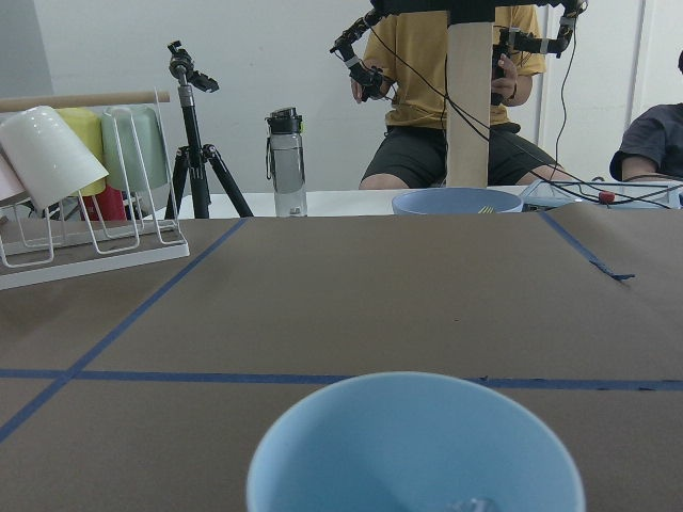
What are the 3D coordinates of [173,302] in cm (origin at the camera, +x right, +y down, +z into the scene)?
(-14.8, 3.8, 43.5)

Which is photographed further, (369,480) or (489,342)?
(489,342)

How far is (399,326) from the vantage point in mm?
370

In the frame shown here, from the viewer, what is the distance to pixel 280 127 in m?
0.990

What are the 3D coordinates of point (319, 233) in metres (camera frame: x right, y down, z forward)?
(-0.028, -0.032, 0.616)

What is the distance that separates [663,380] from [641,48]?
2.500 metres

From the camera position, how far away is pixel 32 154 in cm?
46.4

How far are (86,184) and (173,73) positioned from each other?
39.0 centimetres

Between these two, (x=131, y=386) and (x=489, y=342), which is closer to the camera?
(x=131, y=386)

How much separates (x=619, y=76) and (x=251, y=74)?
1730 mm

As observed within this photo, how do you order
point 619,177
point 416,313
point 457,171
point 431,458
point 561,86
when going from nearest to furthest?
1. point 431,458
2. point 416,313
3. point 457,171
4. point 619,177
5. point 561,86

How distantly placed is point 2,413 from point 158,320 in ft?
0.420

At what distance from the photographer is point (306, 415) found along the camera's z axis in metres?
0.140

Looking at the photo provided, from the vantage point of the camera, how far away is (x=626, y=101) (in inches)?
91.68

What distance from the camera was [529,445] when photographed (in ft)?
0.438

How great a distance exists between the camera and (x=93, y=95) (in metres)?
0.534

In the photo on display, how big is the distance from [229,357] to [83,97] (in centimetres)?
36.7

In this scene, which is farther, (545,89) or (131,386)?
(545,89)

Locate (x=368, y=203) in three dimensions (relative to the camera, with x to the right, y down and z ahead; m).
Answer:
(0.064, -0.134, 1.197)

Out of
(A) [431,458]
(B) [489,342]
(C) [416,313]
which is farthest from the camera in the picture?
(C) [416,313]

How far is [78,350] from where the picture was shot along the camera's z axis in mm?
360

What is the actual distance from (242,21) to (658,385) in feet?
8.025

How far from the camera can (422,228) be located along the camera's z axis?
23.98 inches
